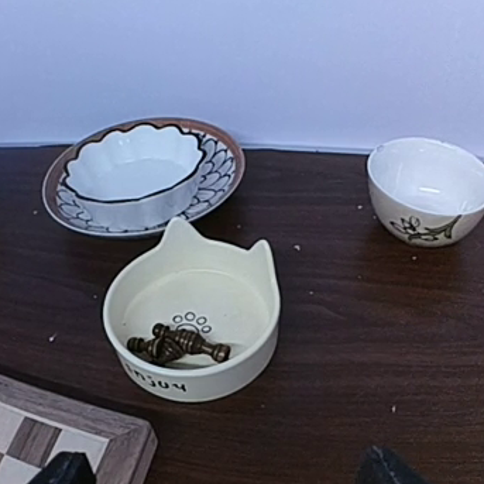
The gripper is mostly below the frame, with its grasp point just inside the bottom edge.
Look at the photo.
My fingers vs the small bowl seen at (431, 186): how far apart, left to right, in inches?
8.0 inches to the right
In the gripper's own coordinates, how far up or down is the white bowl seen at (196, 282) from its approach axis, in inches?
4.4 inches down
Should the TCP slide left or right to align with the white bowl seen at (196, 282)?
Left
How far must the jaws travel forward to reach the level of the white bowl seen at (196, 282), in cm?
27.1 centimetres
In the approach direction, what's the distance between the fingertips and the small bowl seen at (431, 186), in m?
0.348 metres
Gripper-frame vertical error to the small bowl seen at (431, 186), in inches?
2.2 inches down
